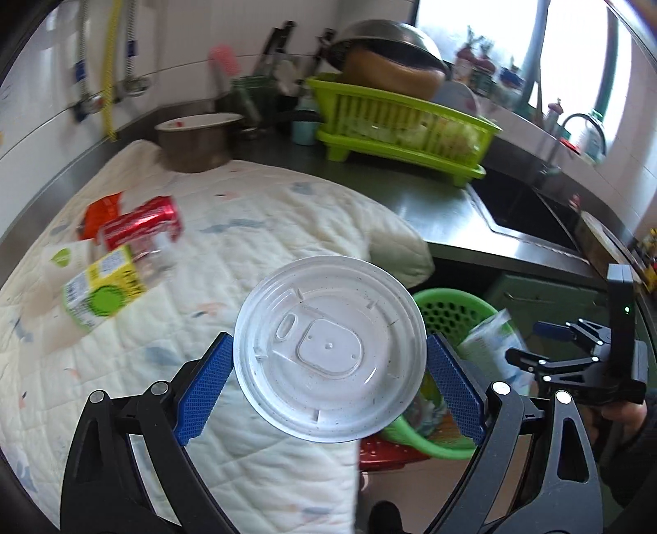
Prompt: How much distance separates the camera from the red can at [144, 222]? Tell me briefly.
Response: The red can at [144, 222] lies at roughly 9.3in from the camera.

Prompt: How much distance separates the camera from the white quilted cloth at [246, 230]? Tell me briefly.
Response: The white quilted cloth at [246, 230] lies at roughly 12.6in from the camera.

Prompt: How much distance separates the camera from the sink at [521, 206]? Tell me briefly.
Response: The sink at [521, 206] lies at roughly 29.2in from the camera.

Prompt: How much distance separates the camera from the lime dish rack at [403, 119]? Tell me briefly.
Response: The lime dish rack at [403, 119] lies at roughly 16.8in from the camera.

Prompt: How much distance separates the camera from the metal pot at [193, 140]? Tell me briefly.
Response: The metal pot at [193, 140] lies at roughly 14.6in from the camera.

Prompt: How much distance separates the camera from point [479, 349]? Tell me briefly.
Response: Point [479, 349] lies at roughly 9.6in from the camera.

